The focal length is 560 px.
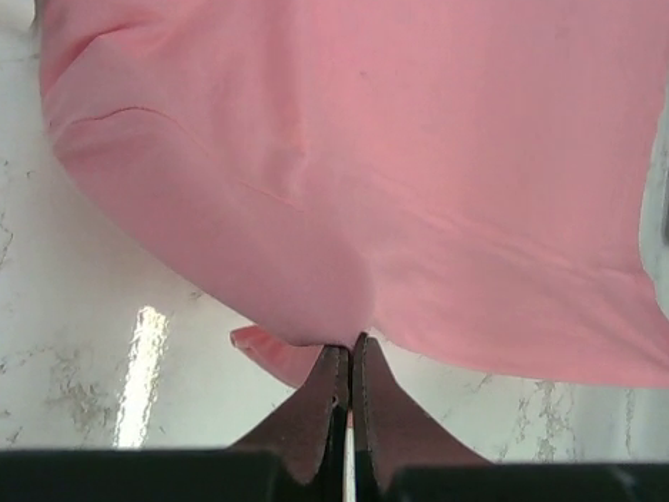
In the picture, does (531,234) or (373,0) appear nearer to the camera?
(373,0)

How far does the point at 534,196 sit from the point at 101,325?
14.57 inches

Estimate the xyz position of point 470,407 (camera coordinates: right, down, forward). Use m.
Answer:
(0.114, 0.132, 0.460)

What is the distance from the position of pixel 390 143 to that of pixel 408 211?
50 mm

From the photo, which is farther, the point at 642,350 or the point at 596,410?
the point at 596,410

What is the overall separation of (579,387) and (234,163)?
432 millimetres

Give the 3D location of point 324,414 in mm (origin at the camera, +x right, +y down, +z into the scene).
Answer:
(-2, 26, 89)

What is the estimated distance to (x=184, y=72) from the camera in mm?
304

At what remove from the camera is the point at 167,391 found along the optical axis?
1.034 feet

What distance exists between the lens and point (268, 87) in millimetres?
331

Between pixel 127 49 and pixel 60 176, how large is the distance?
0.230 ft

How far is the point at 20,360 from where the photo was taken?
0.898 feet

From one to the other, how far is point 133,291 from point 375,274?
15.8cm

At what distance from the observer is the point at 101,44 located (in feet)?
0.891

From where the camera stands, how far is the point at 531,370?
1.589ft

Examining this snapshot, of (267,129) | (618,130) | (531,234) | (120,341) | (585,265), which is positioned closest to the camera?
(120,341)

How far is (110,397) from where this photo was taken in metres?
0.298

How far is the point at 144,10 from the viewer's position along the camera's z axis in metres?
0.288

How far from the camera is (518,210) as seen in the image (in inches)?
18.94

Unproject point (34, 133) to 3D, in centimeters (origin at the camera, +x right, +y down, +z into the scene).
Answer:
(-14.2, -5.6, 27.3)

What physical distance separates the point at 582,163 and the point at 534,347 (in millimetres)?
189

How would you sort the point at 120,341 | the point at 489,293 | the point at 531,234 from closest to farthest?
the point at 120,341
the point at 489,293
the point at 531,234

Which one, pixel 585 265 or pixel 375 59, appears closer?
pixel 375 59
